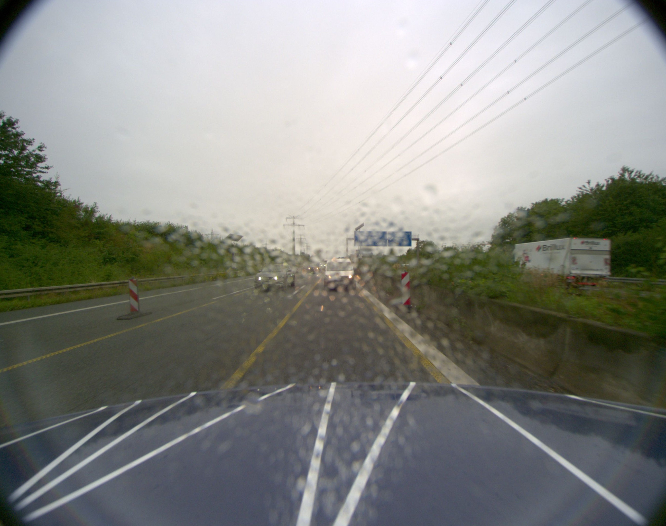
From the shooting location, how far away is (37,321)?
25.2 ft

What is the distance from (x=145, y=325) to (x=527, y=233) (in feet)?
158

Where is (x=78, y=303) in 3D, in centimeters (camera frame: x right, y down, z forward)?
(-1215, 182, 1110)

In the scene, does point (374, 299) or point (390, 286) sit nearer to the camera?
point (374, 299)

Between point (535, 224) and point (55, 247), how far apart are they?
54.6 meters

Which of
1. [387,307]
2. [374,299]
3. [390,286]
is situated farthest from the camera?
[390,286]

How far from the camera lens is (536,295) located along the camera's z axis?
3744mm

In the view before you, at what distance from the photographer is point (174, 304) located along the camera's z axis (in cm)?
1044

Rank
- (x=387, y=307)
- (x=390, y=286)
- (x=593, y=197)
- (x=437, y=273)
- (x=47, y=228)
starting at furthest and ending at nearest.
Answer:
(x=593, y=197) > (x=47, y=228) > (x=390, y=286) > (x=387, y=307) > (x=437, y=273)

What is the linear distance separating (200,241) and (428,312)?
39347mm

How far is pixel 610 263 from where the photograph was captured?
1257 centimetres

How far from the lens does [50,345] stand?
524 cm

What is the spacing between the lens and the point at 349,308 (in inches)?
328

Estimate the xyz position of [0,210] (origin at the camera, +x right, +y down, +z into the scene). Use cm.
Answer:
(-2105, -348, 1476)

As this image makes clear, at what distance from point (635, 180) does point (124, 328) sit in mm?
41881

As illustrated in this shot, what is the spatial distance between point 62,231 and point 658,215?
5208 centimetres

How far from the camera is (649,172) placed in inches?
962

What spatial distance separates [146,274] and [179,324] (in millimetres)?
18192

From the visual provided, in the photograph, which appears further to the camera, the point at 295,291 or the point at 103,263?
the point at 103,263

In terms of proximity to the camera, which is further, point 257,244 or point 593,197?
point 257,244

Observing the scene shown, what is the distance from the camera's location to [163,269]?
876 inches

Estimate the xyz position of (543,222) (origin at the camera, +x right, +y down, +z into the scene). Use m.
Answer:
(28.50, -5.93, 31.93)

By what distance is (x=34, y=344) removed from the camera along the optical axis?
5.36m
